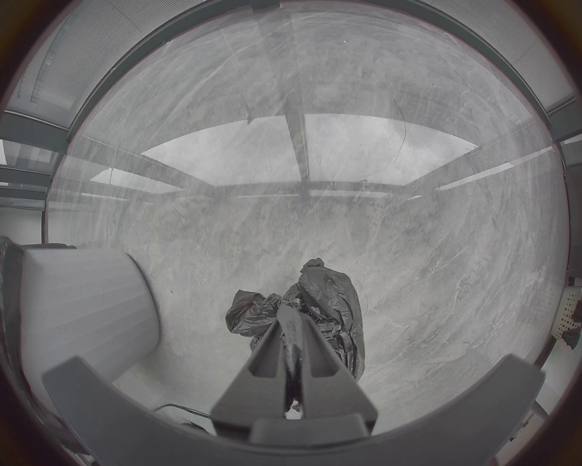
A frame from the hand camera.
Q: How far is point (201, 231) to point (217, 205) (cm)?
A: 3
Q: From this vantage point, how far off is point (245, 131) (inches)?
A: 6
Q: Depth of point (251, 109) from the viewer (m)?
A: 0.15
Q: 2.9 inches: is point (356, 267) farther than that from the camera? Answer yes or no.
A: Yes
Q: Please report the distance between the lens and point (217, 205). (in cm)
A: 16
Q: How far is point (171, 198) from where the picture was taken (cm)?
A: 17
